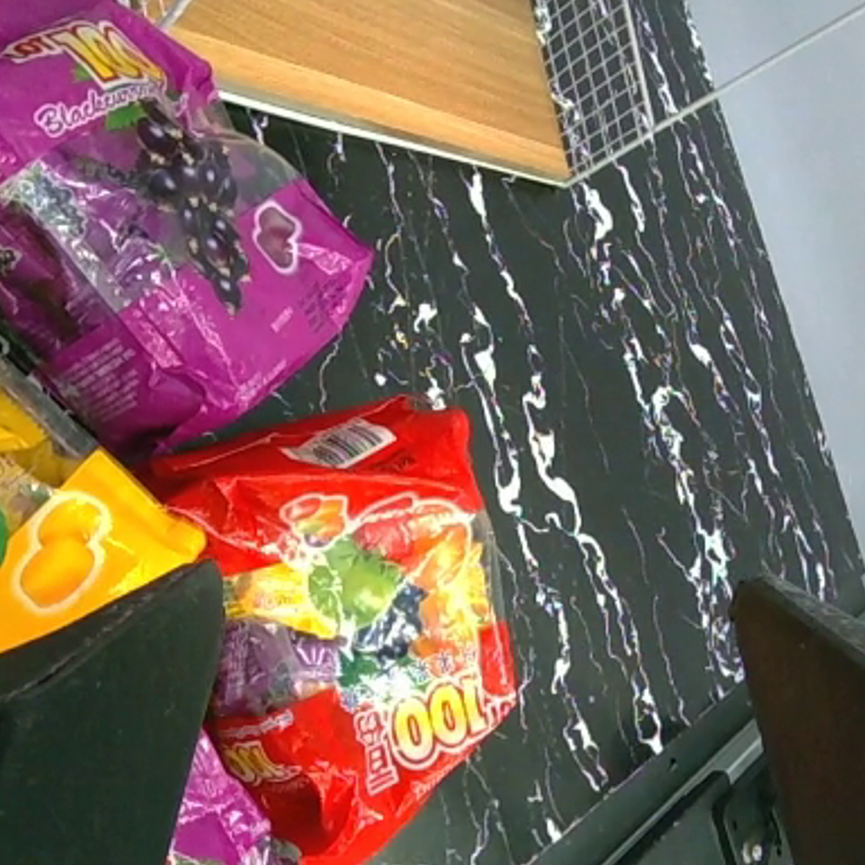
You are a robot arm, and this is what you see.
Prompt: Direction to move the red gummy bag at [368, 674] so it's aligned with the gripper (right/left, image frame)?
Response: right

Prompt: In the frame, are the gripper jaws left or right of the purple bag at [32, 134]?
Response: right

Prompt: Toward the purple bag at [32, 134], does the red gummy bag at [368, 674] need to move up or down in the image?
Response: up

